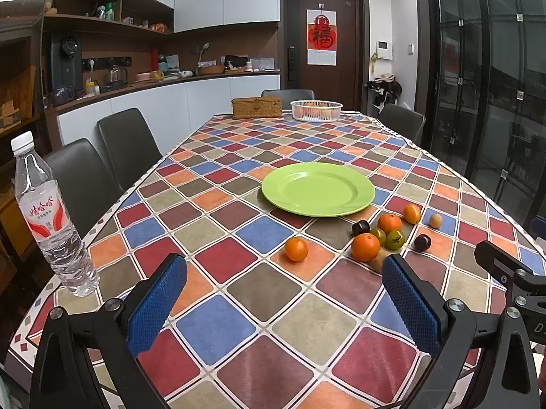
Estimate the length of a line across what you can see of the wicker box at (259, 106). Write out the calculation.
Real size ≈ 24.9 cm
Edge pixels: (232, 108), (281, 106)
Size in the image = √((281 - 232)² + (108 - 106)²) = 49 px
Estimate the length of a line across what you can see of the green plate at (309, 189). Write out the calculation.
Real size ≈ 21.9 cm
Edge pixels: (262, 189), (374, 189)
Size in the image = 374 - 262 = 112 px
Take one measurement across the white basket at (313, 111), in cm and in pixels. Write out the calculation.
Real size ≈ 23.7 cm
Edge pixels: (292, 111), (340, 111)
Size in the image = 340 - 292 = 48 px
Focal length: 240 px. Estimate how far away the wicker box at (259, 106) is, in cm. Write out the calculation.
Depth = focal length · real size / size in the image = 240 · 24.9 / 49 = 122.0 cm
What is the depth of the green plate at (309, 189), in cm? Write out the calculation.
Depth = focal length · real size / size in the image = 240 · 21.9 / 112 = 46.9 cm
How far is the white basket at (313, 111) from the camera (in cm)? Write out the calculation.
Depth = focal length · real size / size in the image = 240 · 23.7 / 48 = 118.5 cm
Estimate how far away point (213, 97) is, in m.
2.076
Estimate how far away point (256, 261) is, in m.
0.307
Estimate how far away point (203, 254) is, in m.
0.315
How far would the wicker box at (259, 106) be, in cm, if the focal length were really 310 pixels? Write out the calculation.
Depth = focal length · real size / size in the image = 310 · 24.9 / 49 = 157.5 cm
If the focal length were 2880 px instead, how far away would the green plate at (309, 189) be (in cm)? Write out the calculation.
Depth = focal length · real size / size in the image = 2880 · 21.9 / 112 = 563.1 cm
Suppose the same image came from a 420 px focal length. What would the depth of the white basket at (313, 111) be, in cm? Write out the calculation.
Depth = focal length · real size / size in the image = 420 · 23.7 / 48 = 207.4 cm
